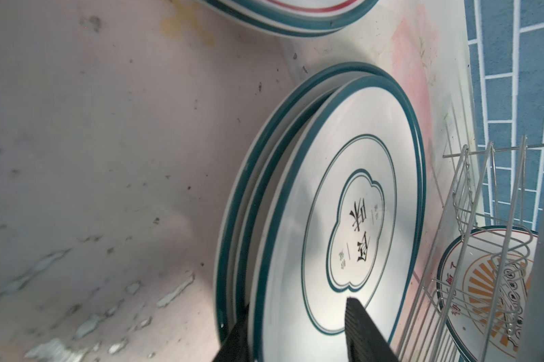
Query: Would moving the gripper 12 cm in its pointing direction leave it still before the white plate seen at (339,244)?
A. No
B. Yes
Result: A.
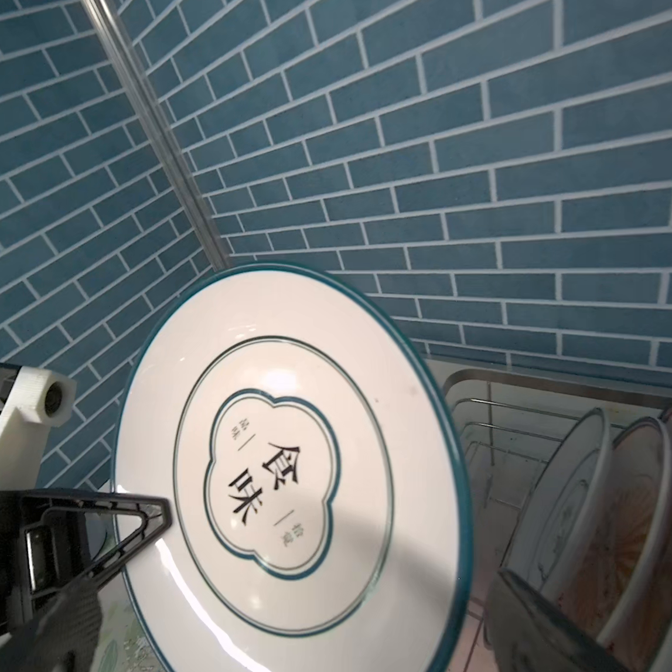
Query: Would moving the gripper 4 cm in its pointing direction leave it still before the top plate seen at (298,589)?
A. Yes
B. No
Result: A.
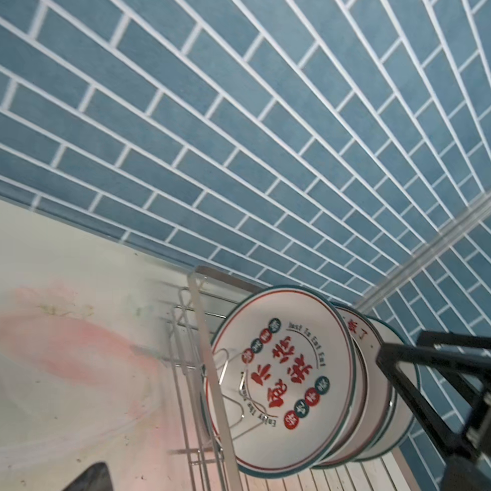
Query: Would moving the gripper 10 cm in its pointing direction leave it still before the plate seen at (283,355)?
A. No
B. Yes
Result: B.
